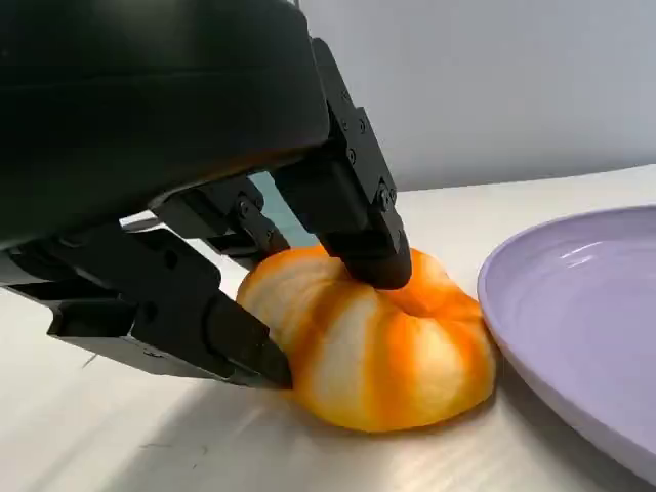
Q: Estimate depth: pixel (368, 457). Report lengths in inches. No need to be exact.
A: Close to 5 in.
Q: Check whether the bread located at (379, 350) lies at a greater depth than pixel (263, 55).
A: Yep
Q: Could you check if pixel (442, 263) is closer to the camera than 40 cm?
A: Yep
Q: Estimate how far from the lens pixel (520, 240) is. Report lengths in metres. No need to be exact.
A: That's 0.21 m.
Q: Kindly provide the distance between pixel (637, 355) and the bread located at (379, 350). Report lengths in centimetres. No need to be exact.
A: Looks like 10 cm.
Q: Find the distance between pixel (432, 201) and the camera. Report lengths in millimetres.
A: Pixel (432, 201) sits about 401 mm away.
